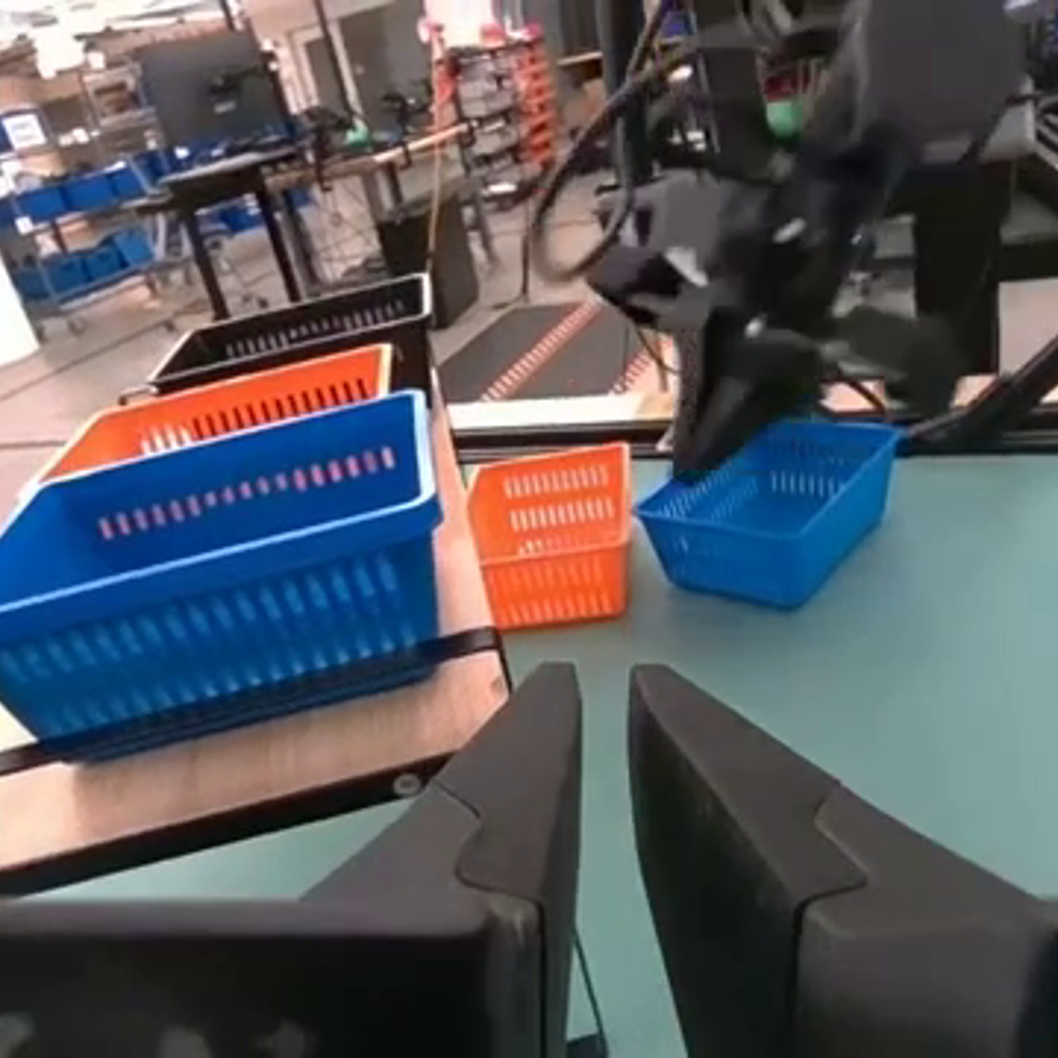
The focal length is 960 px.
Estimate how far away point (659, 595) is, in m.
0.59
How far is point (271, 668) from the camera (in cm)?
26.5
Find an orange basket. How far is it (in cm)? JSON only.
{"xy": [551, 501], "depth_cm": 67.4}
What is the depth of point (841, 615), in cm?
52.9
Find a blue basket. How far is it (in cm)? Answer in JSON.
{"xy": [780, 498], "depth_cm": 65.4}
